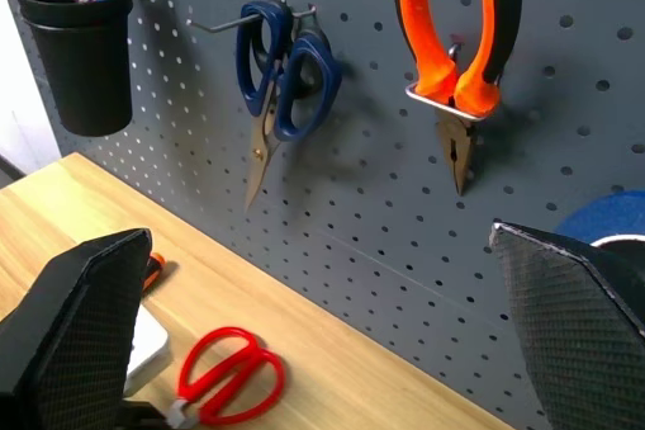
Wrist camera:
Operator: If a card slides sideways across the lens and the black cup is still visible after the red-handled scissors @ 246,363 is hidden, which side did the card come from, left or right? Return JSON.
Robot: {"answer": "right"}
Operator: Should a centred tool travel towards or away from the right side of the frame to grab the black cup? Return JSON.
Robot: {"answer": "away from"}
